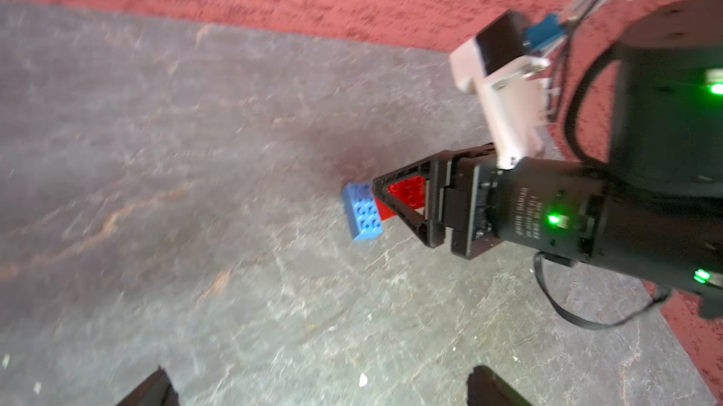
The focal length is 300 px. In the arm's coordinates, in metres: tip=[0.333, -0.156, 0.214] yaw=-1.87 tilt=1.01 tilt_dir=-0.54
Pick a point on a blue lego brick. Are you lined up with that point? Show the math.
Blue lego brick: at (361, 210)
Going straight down, the gripper lands at: (239, 386)
Offset right in the picture ≈ 0.119 m
Offset up in the picture ≈ 0.174 m
Picture right, in the arm's axes = (cos(yaw), sin(yaw)) = (cos(-1.87), sin(-1.87)) = (-0.295, -0.956)
Picture up, in the arm's axes = (-sin(yaw), cos(yaw)) = (0.956, -0.295)
Move = offset right · picture right + offset up · picture up = 0.119 · (-0.295, -0.956) + 0.174 · (0.956, -0.295) = (0.131, -0.165) m
Goal = tip + move = (0.333, -0.156) + (0.131, -0.165) = (0.464, -0.321) m
Distance to move = √(0.131² + (-0.165)²) = 0.211 m
Lined up (within 0.02 m)? 0.211 ≥ 0.02, so no
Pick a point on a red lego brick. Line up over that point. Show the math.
Red lego brick: at (412, 195)
Going straight down, the gripper lands at: (239, 386)
Offset right in the picture ≈ 0.125 m
Offset up in the picture ≈ 0.144 m
Picture right, in the arm's axes = (cos(yaw), sin(yaw)) = (cos(-1.87), sin(-1.87)) = (-0.295, -0.956)
Picture up, in the arm's axes = (-sin(yaw), cos(yaw)) = (0.956, -0.295)
Move = offset right · picture right + offset up · picture up = 0.125 · (-0.295, -0.956) + 0.144 · (0.956, -0.295) = (0.101, -0.162) m
Goal = tip + move = (0.333, -0.156) + (0.101, -0.162) = (0.434, -0.318) m
Distance to move = √(0.101² + (-0.162)²) = 0.191 m
Lined up already (within 0.02 m)? 0.191 ≥ 0.02, so no
